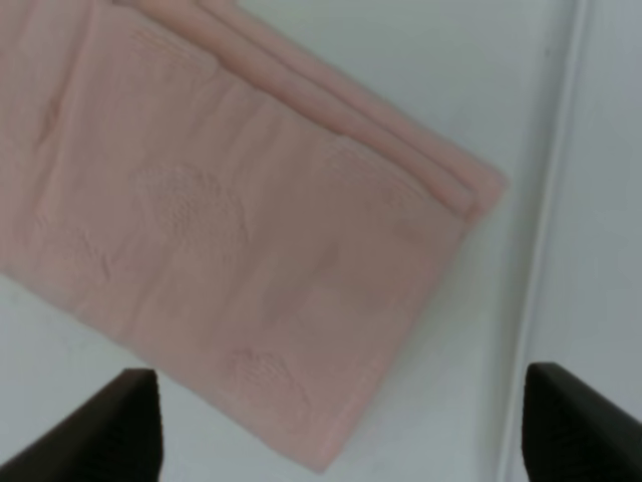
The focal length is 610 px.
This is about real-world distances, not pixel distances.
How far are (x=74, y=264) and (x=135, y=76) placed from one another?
7.1cm

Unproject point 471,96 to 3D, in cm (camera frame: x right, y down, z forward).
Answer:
(5.6, -5.5, 23.3)

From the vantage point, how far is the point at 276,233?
0.22 metres

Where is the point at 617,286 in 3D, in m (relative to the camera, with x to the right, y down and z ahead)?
(0.110, 0.016, 0.232)

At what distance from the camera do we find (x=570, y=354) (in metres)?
0.24

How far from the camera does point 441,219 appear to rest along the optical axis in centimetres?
21.6

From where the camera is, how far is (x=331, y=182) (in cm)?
21.5

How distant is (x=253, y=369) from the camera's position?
221mm

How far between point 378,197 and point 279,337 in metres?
0.06

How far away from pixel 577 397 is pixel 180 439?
191mm

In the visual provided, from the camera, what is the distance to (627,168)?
0.23 metres

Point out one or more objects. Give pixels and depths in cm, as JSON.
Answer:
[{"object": "pink towel", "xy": [231, 231], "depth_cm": 21.8}]

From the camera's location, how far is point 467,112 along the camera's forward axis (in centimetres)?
23.3

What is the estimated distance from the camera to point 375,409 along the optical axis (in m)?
0.25

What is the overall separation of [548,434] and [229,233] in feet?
0.44
